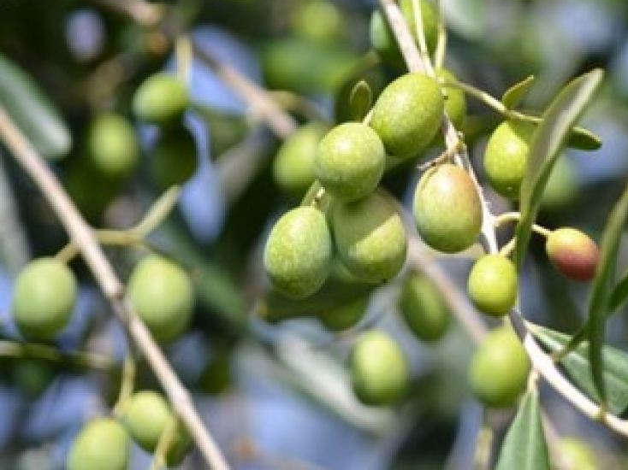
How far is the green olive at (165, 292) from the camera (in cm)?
108.1
